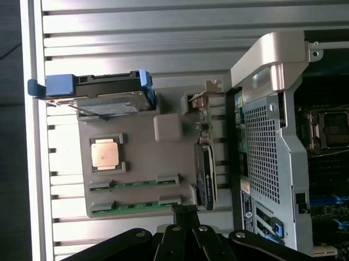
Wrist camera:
How far does the blue-labelled hard drive at pixel (x=107, y=103) lie from the point of view of this shot? Report lengths in inches. Leave out the unit.
10
Work out how far the slatted metal worktop at pixel (x=136, y=32) is from the camera's viewpoint. Report lengths in inches. Leave out the unit.
15
For the open computer case at pixel (x=267, y=136) and the square silver processor chip at pixel (x=106, y=154), which is farther from the camera?
square silver processor chip
distance camera the grey holder at pixel (x=163, y=157)
Report lengths in inches. Leave out the unit.
14
